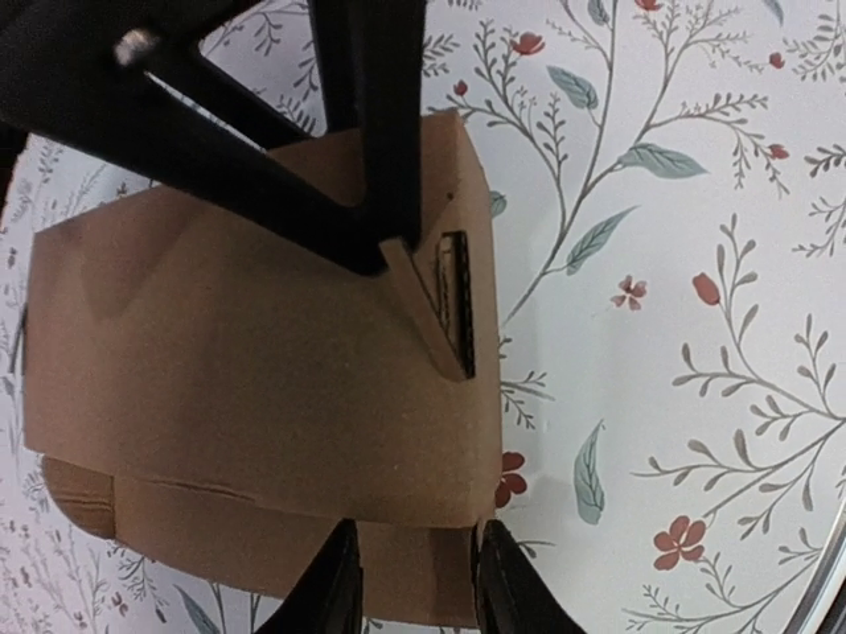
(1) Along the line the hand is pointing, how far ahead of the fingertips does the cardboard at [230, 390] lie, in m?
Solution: 0.021
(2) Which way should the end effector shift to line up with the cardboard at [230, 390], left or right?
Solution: left
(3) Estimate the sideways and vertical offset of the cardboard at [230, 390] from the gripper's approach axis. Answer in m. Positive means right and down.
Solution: [-0.046, -0.027]
